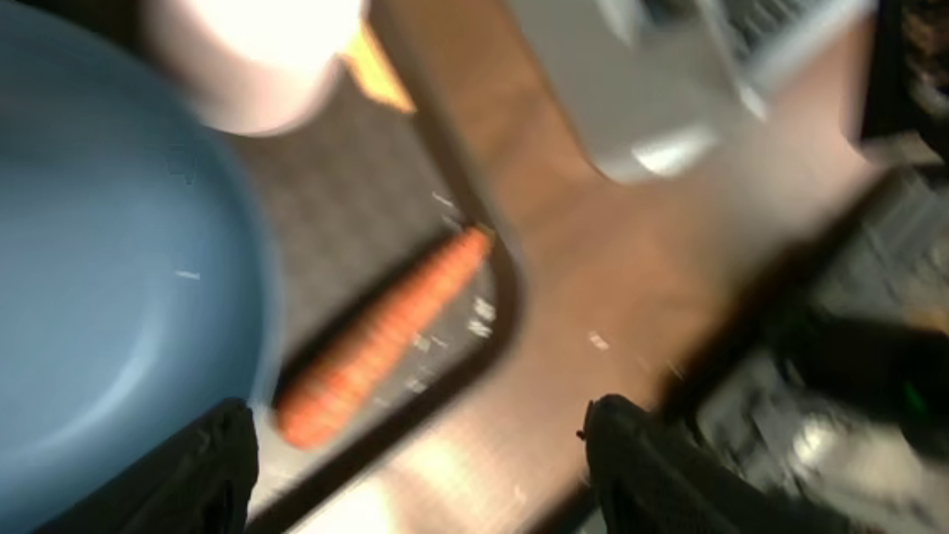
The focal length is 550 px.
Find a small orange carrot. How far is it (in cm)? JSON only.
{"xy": [324, 397], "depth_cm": 22.7}
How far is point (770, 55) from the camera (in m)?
0.232
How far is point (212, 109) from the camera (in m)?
0.214
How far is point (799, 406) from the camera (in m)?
0.342
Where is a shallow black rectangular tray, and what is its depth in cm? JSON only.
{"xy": [373, 219], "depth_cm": 26.1}
